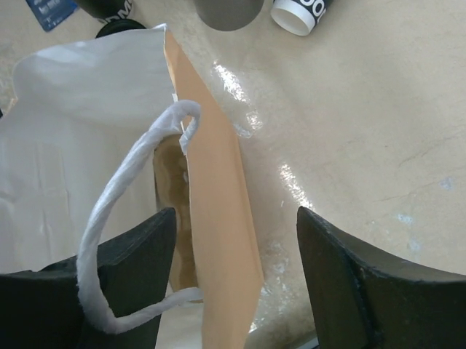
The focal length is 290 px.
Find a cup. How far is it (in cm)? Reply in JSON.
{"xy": [296, 16], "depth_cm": 35.9}
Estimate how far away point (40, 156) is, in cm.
19.2
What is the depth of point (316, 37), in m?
0.409
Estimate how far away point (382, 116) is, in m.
0.390
